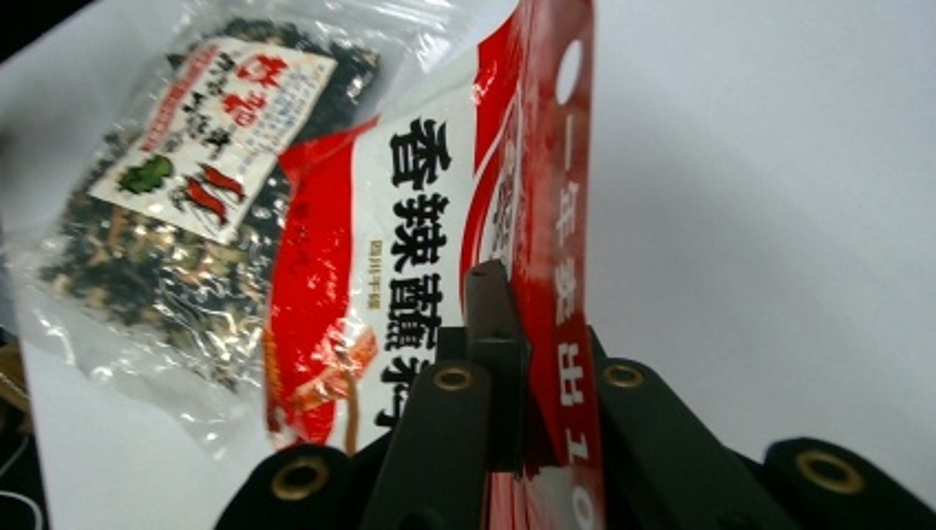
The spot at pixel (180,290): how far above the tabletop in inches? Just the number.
0.7
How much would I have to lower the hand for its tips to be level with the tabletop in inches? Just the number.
3.9
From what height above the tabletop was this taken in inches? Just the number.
8.1
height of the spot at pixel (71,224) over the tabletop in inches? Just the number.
0.8
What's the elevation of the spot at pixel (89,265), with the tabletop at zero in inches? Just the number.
0.7
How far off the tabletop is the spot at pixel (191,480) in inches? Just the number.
0.0
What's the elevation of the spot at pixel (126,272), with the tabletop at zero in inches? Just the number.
0.8
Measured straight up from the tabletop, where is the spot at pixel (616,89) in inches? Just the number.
0.0
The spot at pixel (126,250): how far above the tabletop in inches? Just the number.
0.9
